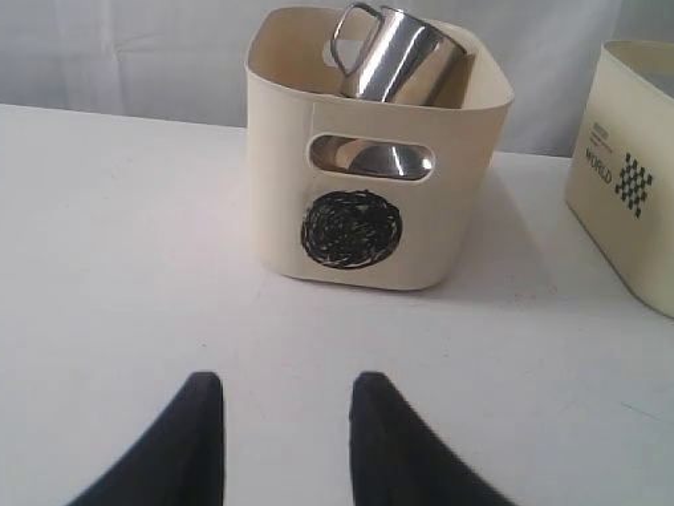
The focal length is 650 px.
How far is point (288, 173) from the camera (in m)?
0.421
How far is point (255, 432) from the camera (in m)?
0.351
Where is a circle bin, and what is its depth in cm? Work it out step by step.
Pixel: (332, 226)
Opposite edges: (247, 135), (487, 165)
Apparent size = √((487 - 247)² + (165 - 135)²) = 242 px
Actual size ≈ 15.7 cm
Distance = focal length · actual size / apparent size = 650 · 15.7 / 242 = 42.2 cm
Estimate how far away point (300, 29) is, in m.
0.583
